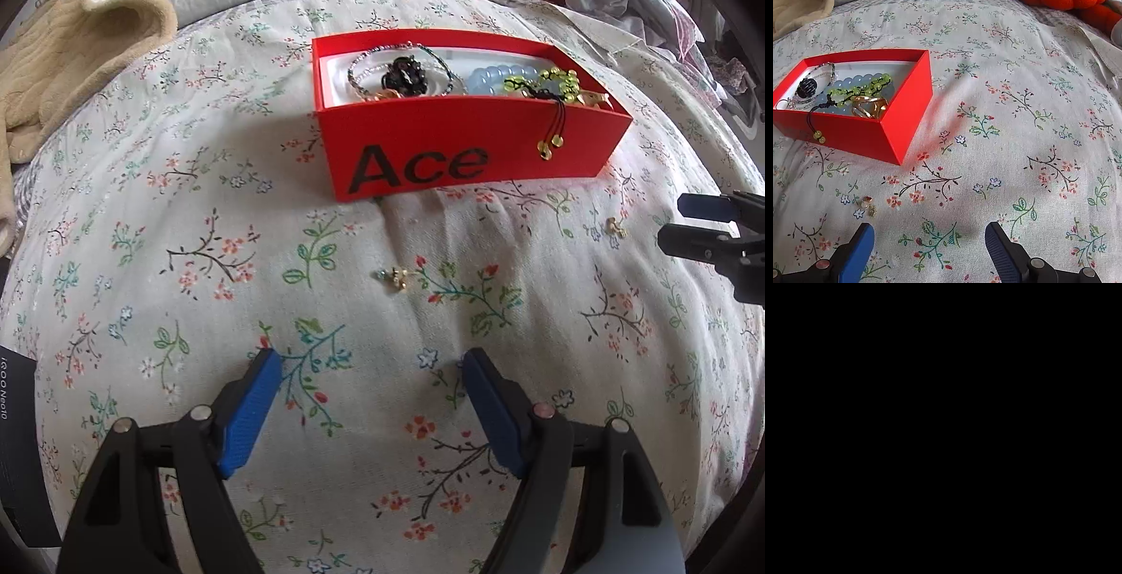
In terms of distance to the camera, which is greater: point column 919, row 65 or point column 957, row 56?
=> point column 957, row 56
In terms of distance to the camera, which is greater: point column 810, row 102 or point column 802, row 254?
=> point column 810, row 102
In terms of distance to the camera, which is greater: point column 957, row 55 or point column 943, row 23?
=> point column 943, row 23
How far from the camera would you say point column 1005, row 74 is (cm)?
=> 22.4 cm
